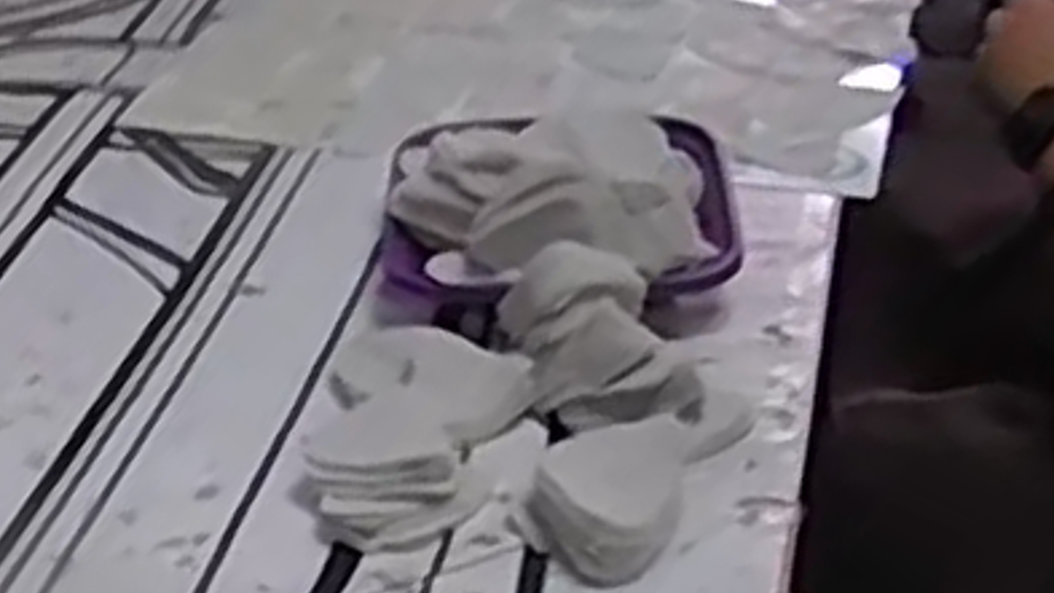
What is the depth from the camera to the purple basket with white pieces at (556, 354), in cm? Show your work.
Edge pixels: (599, 112), (599, 588)
Real size parallel to the image plane ≈ 22.1 cm
Apparent size = 588 - 112 = 476 px
Focal length ≈ 1720 px
Distance from the camera = focal length * real size / apparent size = 1720 * 22.1 / 476 = 79.9 cm
